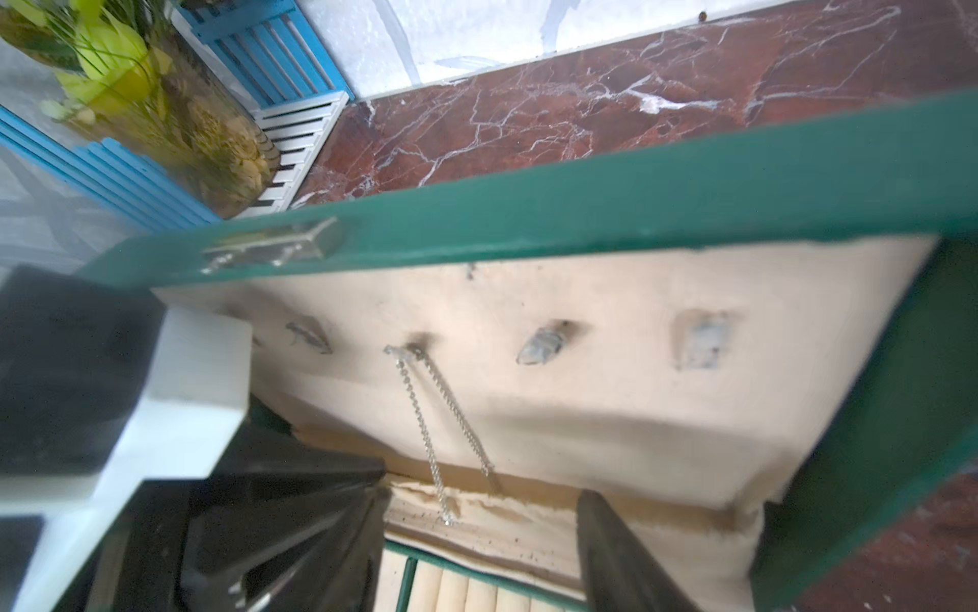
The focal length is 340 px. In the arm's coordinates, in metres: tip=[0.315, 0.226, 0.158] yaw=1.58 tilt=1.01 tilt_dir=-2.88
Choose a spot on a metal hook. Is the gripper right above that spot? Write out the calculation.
Metal hook: at (408, 352)
Going straight down, the gripper lands at: (530, 506)
Error right in the picture: about -0.021 m
Error up in the picture: about 0.040 m
Picture right, in the arm's axes = (cos(yaw), sin(yaw)) = (cos(1.58), sin(1.58)) = (-0.009, 1.000)
Picture up, in the arm's axes = (-sin(yaw), cos(yaw)) = (-1.000, -0.009)
Move = error right * picture right + error up * picture up = -0.021 * (-0.009, 1.000) + 0.040 * (-1.000, -0.009) = (-0.040, -0.021) m
Goal = tip + move = (0.315, 0.226) + (-0.040, -0.021) = (0.275, 0.205) m
Distance to move = sqrt((-0.040)^2 + (-0.021)^2) = 0.045 m
Lined up (within 0.02 m)? 0.045 >= 0.02, so no
